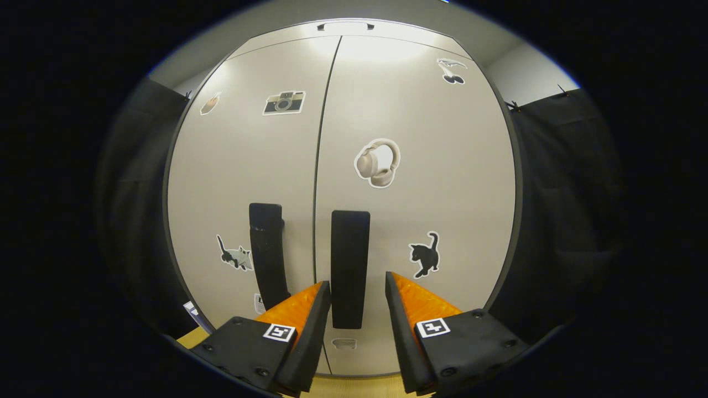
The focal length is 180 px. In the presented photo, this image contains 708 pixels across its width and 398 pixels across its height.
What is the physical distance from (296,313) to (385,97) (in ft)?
0.846

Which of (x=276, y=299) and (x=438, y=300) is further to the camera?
(x=276, y=299)

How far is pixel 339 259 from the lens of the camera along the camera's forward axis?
13.9 cm

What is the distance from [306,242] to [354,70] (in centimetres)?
26.3

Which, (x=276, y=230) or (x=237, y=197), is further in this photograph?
(x=237, y=197)

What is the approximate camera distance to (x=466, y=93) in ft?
0.589

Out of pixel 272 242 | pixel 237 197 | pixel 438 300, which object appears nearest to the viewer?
pixel 438 300

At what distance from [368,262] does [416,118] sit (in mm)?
196

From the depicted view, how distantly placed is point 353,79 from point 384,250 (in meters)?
0.244

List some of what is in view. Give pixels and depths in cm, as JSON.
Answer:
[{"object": "beige cabinet", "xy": [420, 182], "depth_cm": 18.0}]

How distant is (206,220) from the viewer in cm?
18.0

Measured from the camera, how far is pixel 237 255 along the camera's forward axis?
18.0cm

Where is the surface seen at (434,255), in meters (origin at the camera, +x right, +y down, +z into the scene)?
(0.090, 0.067, 0.179)

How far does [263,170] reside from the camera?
0.582 feet

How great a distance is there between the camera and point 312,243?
0.590 feet

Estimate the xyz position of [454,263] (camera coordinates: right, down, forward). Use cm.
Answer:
(12.3, 8.5, 18.3)

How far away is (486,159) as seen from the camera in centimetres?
18.0

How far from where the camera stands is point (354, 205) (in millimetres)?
178
